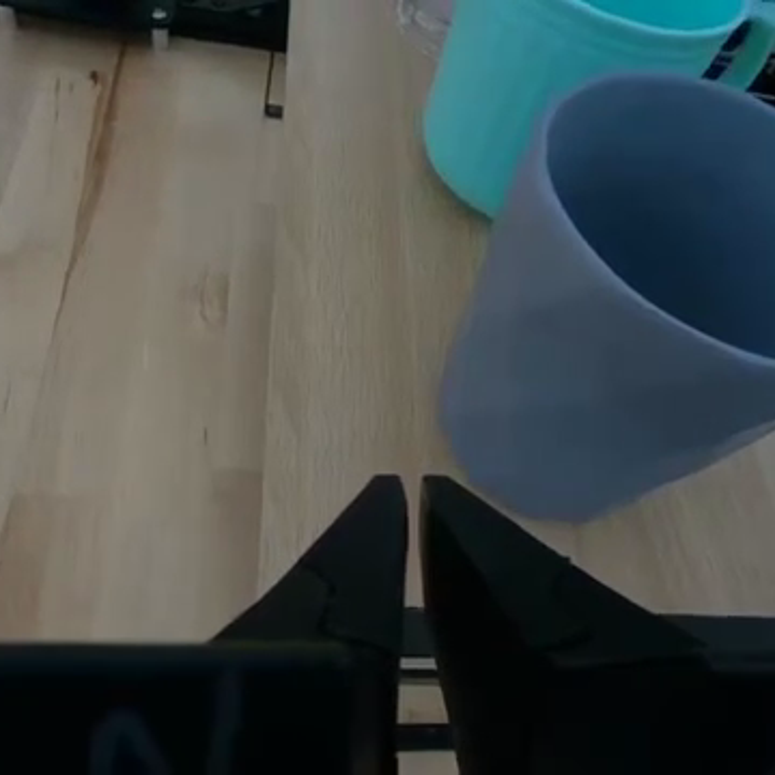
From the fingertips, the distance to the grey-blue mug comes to 12.5 centimeters.
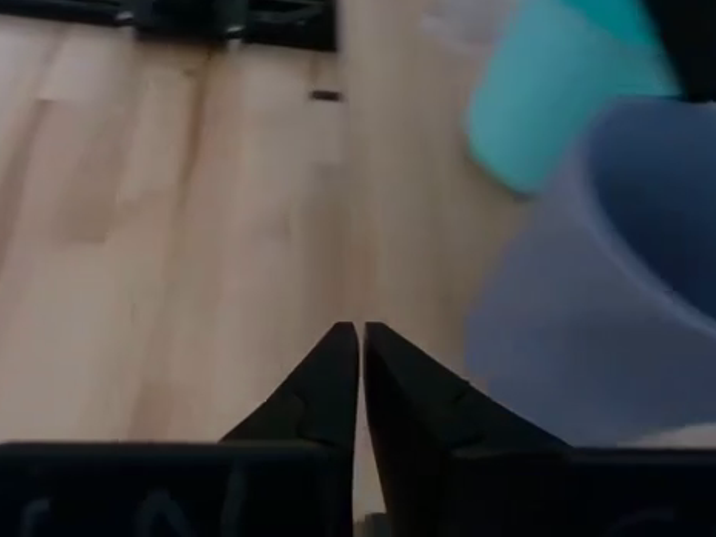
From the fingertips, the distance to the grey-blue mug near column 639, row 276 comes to 7.4 centimeters.
